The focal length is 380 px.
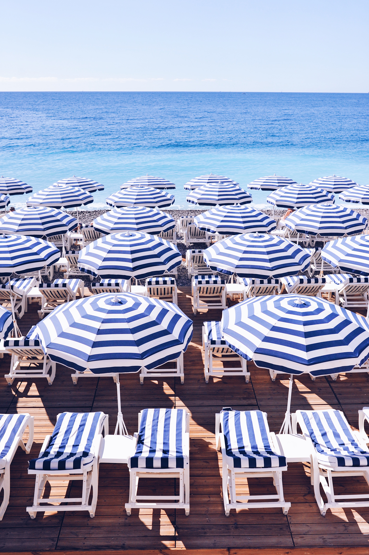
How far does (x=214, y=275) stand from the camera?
29.8 feet

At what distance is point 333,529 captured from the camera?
13.0 feet

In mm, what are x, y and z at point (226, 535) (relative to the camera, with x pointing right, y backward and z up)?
(430, -3914, -2652)

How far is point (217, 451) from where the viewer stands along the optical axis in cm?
497

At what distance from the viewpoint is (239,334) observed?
429cm

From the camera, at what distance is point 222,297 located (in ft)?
27.4

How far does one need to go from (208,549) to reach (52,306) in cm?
613

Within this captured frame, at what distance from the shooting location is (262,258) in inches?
260

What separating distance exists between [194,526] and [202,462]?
87 centimetres

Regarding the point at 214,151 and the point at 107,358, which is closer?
the point at 107,358

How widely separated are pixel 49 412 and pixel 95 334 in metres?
2.35

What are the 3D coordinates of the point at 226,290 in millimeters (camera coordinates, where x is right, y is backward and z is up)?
(946, -8578, -299)

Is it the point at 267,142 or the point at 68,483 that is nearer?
the point at 68,483

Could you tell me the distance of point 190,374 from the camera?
653 cm

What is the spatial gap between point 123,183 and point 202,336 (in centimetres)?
2356

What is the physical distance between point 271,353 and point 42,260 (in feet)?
15.1

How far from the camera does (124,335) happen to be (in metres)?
4.09

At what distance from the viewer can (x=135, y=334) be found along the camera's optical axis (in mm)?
4117

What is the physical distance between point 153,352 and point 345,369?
2.03 metres

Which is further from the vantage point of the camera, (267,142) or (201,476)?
(267,142)

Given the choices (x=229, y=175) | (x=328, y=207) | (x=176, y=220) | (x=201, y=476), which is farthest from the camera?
(x=229, y=175)

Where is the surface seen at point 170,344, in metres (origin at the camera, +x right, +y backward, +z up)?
(-0.15, -4.18, -0.74)

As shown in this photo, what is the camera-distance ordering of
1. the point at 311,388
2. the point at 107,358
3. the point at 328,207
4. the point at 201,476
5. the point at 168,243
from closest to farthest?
the point at 107,358 → the point at 201,476 → the point at 311,388 → the point at 168,243 → the point at 328,207
